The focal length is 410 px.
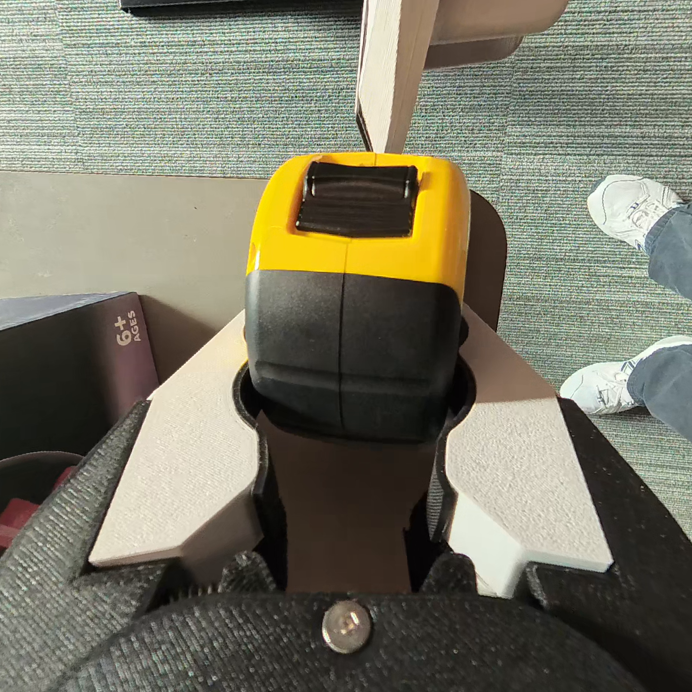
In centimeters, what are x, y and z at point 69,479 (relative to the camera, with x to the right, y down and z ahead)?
(-5.0, 2.4, 7.6)

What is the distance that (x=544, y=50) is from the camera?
2.368 feet

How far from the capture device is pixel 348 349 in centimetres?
8.6

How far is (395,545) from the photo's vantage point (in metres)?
0.199

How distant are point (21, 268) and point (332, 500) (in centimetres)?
17.6

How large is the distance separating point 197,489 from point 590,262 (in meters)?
0.939

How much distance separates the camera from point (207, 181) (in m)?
0.161

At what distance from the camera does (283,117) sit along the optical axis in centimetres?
83.5

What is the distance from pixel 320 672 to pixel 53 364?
0.449ft

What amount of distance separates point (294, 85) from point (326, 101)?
7.1cm

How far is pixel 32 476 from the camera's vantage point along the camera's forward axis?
0.133 meters

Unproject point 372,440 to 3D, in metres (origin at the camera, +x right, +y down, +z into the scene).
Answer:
(0.007, 0.022, 0.097)

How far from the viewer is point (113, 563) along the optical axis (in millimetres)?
63

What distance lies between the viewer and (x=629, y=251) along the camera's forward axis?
80.1 centimetres

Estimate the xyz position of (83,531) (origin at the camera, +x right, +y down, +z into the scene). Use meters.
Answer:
(-0.042, 0.030, 0.067)

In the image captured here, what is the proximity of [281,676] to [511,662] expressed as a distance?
0.026m

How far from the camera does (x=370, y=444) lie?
99 millimetres
